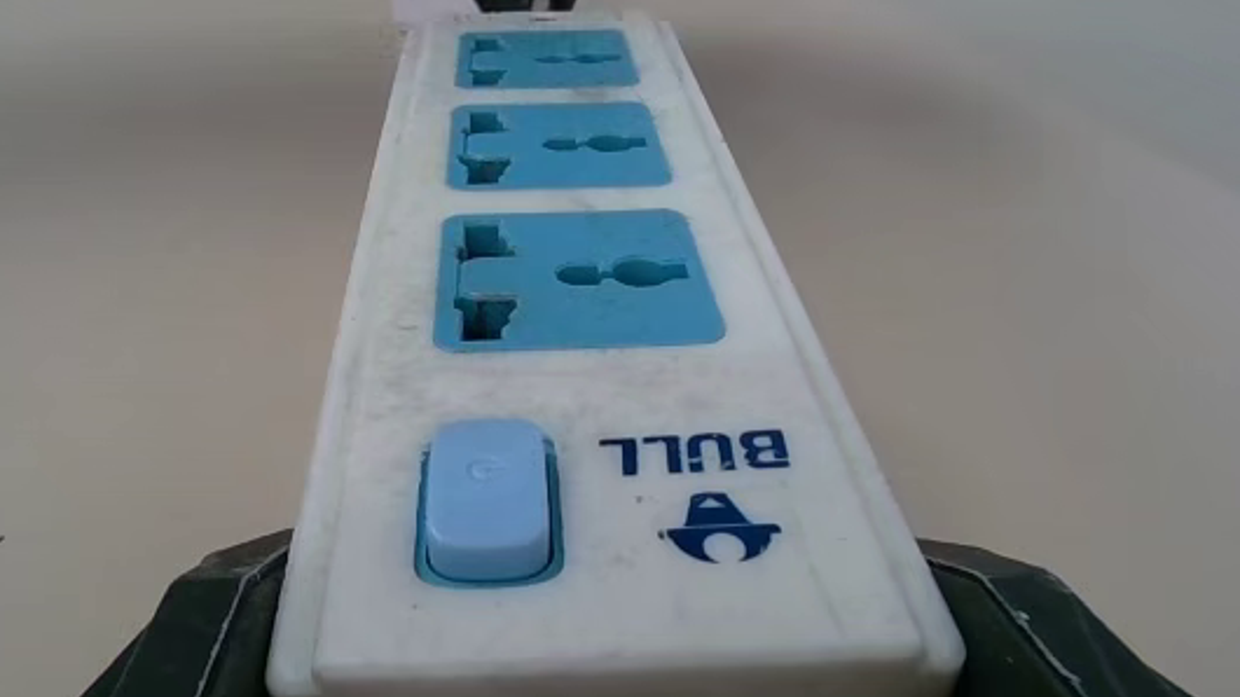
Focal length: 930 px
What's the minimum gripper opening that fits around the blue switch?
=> 12 millimetres.
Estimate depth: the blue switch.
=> 77 millimetres.
